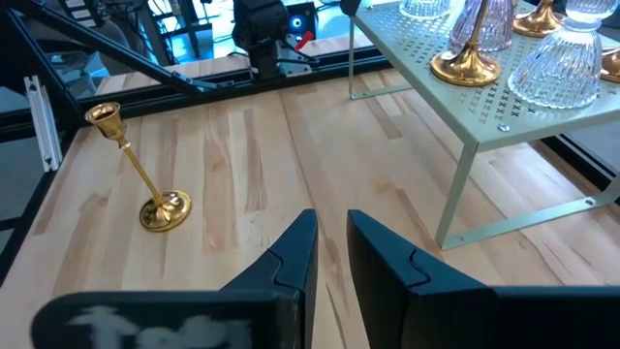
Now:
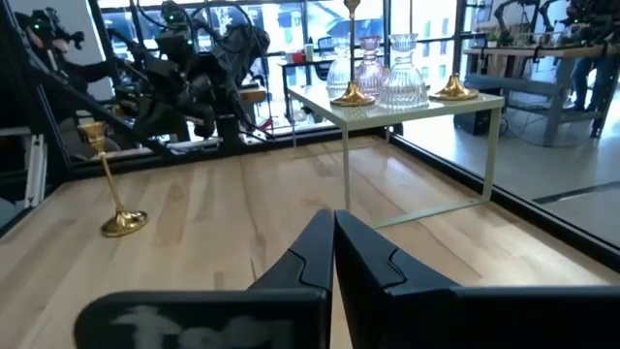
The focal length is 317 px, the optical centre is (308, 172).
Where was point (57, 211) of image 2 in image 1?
[83, 181]
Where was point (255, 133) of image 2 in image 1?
[295, 58]
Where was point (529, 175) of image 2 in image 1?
hidden
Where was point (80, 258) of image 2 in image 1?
[128, 264]
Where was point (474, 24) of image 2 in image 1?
out of view
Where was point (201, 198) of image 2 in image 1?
[246, 168]
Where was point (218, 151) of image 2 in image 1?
[252, 86]
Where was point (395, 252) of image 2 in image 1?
on the gripper
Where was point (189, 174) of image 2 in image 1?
[223, 122]
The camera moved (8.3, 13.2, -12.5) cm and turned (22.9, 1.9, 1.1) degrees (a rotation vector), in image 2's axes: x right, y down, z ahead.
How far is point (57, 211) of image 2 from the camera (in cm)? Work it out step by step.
Same point in image 1: (83, 181)
Lens distortion: small
Without the rotation = (83, 181) rotated by (-22.9, -1.9, -1.1) degrees = (44, 324)
Shift in y = 324 − 211 = 113 px
Pixels from centre = 324 − 172 = 152 px
Depth = (focal length × move down − pixels from centre × move ahead) / shift = (317 × 13.2 − 152 × (-12.5)) / 113 = (4184.4 − (-1900)) / 113 = 6084.4 / 113 = 53.8 cm
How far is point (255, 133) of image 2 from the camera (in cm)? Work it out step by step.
Same point in image 1: (295, 58)
Lens distortion: small
Without the rotation = (295, 58) rotated by (-22.9, -1.9, -1.1) degrees = (284, 190)
Shift in y = 190 − 133 = 57 px
Pixels from centre = 190 − 172 = 18 px
Depth = (focal length × move down − pixels from centre × move ahead) / shift = (317 × 13.2 − 18 × (-12.5)) / 57 = (4184.4 − (-225)) / 57 = 4409.4 / 57 = 77.4 cm
